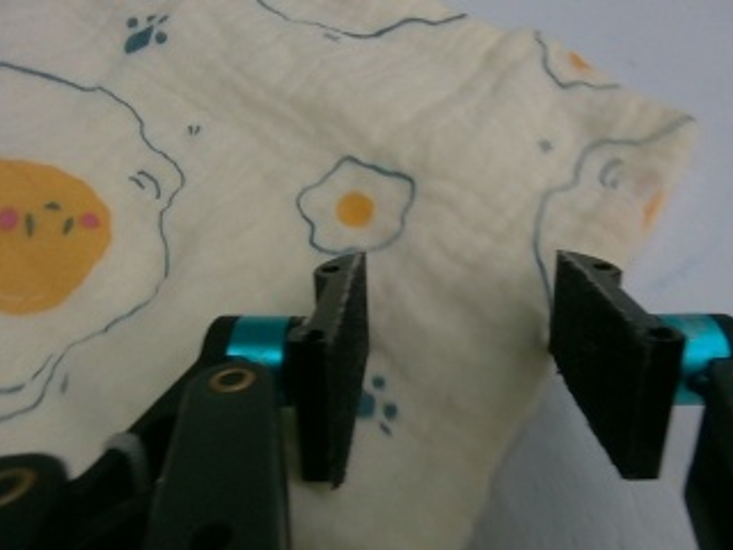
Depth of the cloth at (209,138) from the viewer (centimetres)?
The depth is 13 centimetres.

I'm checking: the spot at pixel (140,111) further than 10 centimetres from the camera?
Yes.

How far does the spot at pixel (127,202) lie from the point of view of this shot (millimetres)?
I'd estimate 121 millimetres.

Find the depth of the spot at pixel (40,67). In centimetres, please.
Roughly 15 centimetres.

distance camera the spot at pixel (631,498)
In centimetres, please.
Looks like 10 centimetres.

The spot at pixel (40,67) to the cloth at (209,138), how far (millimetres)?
Somewhere around 59 millimetres.

